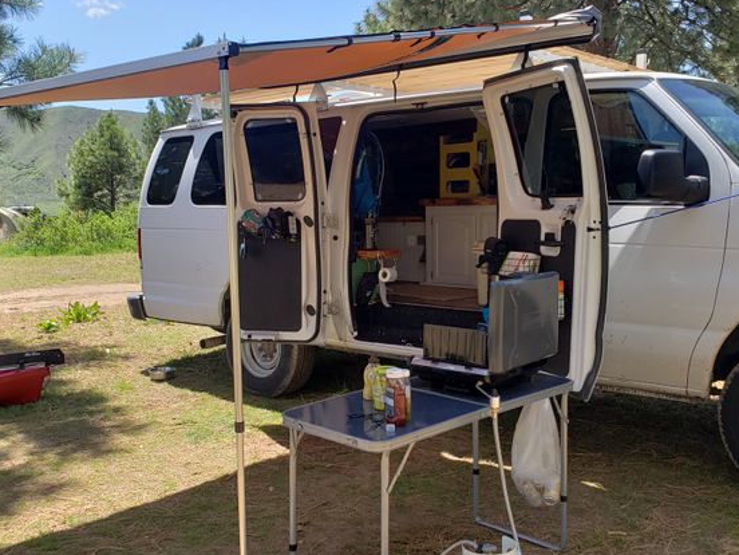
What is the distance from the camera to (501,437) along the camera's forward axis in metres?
5.29

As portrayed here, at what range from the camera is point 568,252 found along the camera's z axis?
4.09 meters

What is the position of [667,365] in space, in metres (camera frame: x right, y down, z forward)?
(1.59, 0.47, 4.23)

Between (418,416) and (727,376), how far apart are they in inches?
84.6

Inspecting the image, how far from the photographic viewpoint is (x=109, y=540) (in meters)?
3.80

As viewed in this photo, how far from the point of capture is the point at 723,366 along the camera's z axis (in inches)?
169

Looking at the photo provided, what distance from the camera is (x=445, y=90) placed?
5.42 metres

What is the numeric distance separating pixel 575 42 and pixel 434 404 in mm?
1936

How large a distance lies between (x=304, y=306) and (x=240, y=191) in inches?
36.1

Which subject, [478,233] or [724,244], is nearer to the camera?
[724,244]

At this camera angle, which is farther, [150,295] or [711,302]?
[150,295]

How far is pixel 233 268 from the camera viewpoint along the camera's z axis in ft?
9.36

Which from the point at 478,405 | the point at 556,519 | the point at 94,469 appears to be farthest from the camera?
the point at 94,469

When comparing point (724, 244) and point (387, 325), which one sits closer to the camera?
point (724, 244)

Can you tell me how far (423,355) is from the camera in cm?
347

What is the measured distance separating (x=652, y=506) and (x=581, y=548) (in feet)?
2.16

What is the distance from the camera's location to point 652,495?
4.16 m

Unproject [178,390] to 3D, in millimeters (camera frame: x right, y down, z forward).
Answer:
(-1592, 945, 6604)

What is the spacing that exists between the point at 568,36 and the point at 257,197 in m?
2.49

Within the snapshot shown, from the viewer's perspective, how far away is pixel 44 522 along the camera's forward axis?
405cm

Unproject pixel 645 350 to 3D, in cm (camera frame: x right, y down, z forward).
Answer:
(150, 40, 429)

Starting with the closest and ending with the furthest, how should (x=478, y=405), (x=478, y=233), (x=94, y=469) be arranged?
(x=478, y=405)
(x=94, y=469)
(x=478, y=233)

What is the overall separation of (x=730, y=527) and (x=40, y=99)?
382 centimetres
